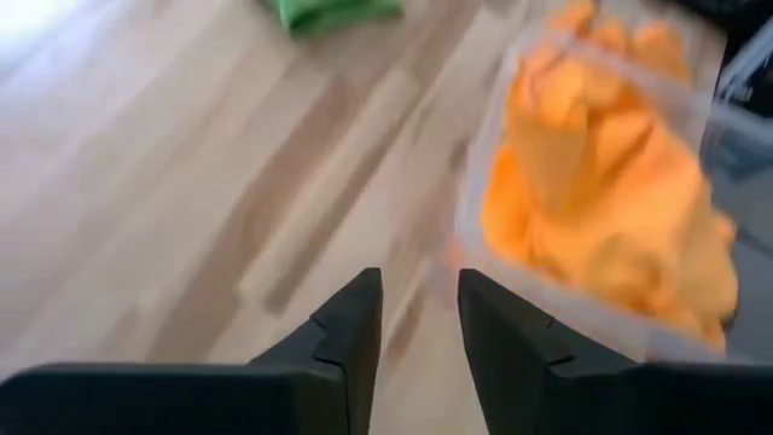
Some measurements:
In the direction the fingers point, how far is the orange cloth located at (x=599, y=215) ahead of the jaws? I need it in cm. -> about 13.3 cm
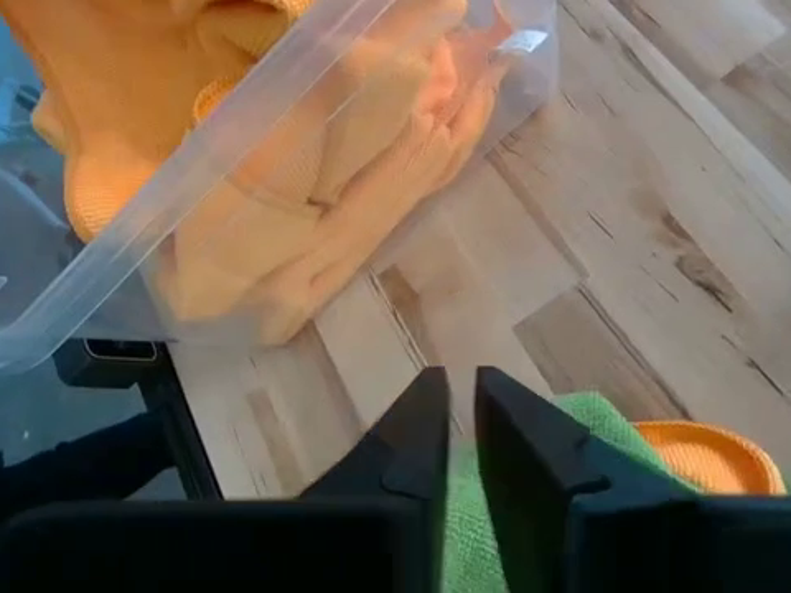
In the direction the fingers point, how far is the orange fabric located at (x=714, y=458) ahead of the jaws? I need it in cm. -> about 6.7 cm
